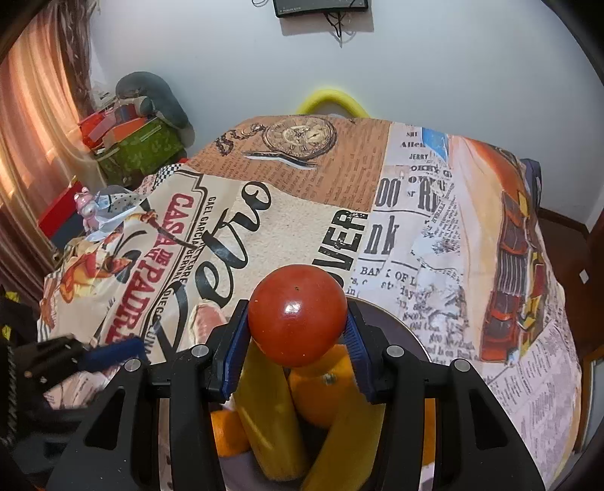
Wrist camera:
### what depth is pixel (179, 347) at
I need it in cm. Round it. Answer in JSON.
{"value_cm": 19}

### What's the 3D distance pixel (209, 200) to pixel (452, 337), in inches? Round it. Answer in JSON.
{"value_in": 14}

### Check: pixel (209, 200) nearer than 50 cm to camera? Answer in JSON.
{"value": true}

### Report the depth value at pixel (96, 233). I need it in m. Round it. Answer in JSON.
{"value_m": 0.49}

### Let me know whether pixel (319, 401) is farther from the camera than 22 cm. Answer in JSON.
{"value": false}

